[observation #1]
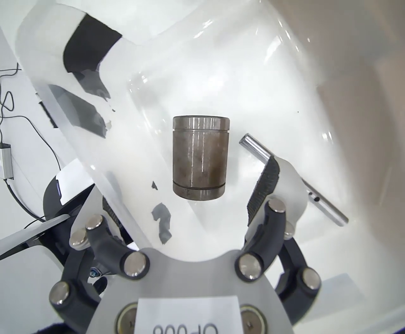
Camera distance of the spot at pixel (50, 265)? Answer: 299 mm
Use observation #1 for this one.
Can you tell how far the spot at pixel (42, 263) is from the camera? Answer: 287 mm
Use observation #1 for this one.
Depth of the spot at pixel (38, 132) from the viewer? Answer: 993 mm
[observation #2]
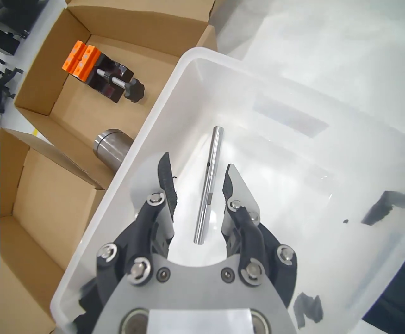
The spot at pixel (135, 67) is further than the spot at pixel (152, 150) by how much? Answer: 102 mm
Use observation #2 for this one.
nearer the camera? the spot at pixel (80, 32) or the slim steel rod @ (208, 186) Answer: The slim steel rod @ (208, 186)
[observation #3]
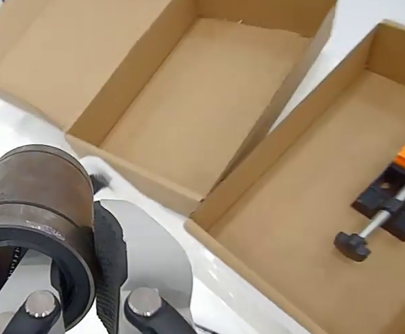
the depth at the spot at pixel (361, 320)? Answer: 331 mm
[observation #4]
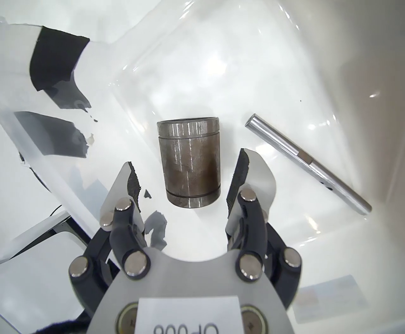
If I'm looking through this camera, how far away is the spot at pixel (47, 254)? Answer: 297 mm
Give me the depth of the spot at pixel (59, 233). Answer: 348 mm
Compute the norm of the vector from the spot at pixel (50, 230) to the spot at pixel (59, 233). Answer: 37 mm
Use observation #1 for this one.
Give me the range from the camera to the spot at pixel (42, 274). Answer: 271 mm
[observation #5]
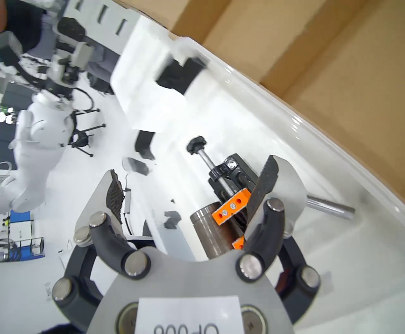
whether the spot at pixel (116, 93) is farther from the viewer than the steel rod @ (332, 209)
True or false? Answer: True
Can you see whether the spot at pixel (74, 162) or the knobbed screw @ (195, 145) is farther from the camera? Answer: The spot at pixel (74, 162)
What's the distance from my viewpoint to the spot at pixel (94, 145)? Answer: 2376 mm
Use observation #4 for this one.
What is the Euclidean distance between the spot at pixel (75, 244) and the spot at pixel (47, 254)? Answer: 62 mm
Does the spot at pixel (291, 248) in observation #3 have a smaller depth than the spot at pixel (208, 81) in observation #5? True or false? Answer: False
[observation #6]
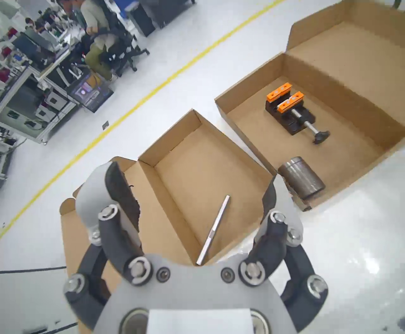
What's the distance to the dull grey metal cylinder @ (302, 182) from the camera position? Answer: 265 mm
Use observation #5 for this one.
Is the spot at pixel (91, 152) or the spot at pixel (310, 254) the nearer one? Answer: The spot at pixel (310, 254)
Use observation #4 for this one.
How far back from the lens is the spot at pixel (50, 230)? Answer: 358 mm
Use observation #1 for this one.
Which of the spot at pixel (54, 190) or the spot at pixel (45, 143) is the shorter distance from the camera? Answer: The spot at pixel (54, 190)
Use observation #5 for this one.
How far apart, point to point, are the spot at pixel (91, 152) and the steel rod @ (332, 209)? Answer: 2937 mm
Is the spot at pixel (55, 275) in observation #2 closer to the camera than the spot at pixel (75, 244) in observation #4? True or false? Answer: True
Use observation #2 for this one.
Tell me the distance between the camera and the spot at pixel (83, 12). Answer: 245 mm
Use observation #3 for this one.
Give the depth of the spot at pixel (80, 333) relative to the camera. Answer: 344 mm
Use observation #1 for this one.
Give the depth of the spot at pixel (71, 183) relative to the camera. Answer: 653 mm
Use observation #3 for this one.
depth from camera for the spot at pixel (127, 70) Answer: 479 mm
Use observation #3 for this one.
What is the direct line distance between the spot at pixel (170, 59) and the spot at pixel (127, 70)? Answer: 91 mm
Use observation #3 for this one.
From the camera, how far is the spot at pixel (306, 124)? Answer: 439 mm
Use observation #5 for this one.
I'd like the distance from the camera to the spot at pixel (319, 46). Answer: 163 mm
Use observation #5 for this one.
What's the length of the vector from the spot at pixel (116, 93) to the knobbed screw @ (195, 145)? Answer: 456 mm
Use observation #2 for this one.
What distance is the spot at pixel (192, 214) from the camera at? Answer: 209 mm
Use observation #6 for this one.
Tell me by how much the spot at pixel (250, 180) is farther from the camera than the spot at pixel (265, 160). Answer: 57 mm
